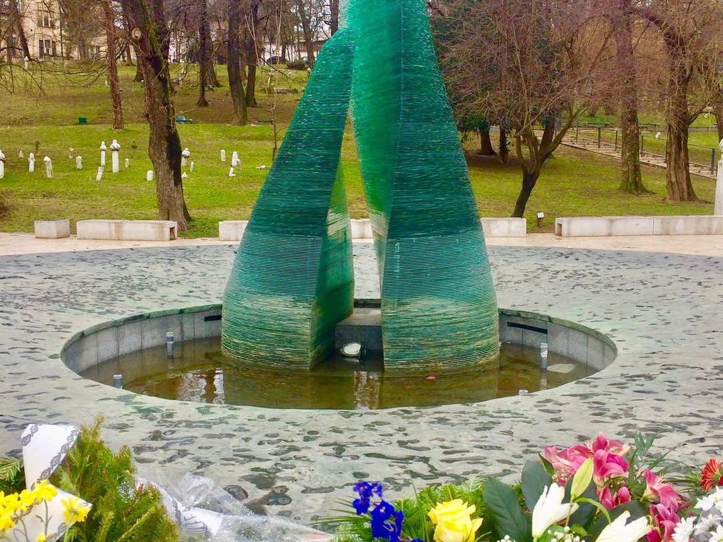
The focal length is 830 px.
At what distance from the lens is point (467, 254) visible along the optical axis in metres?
8.38

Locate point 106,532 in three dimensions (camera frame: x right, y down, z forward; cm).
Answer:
(-70, 72, 228)

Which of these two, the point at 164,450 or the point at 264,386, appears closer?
the point at 164,450

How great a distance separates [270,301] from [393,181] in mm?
1727

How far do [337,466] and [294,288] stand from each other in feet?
12.0

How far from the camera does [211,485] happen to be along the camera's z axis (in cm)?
348

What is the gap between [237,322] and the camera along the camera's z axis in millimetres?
8617

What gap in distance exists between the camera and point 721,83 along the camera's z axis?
22.1m

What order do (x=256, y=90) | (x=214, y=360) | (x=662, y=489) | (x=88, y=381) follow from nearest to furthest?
(x=662, y=489)
(x=88, y=381)
(x=214, y=360)
(x=256, y=90)

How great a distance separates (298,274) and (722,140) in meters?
13.4

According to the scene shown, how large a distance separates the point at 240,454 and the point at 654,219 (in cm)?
1424

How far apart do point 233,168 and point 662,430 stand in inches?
897

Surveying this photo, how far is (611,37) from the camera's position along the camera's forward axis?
2097 cm

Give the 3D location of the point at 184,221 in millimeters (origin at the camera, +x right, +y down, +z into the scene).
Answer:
(-3889, -1102, 18373)

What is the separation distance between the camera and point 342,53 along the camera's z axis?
8305mm

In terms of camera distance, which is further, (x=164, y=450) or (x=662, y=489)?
(x=164, y=450)

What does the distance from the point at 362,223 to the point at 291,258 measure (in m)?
8.60

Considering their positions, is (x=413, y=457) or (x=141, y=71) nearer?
(x=413, y=457)

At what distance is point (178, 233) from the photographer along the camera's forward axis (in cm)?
1778

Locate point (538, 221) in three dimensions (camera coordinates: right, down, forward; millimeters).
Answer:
(4081, -1140, 19283)

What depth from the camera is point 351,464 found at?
16.2 ft

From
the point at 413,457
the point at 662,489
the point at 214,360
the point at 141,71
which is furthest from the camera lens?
the point at 141,71

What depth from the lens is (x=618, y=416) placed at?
19.0 feet
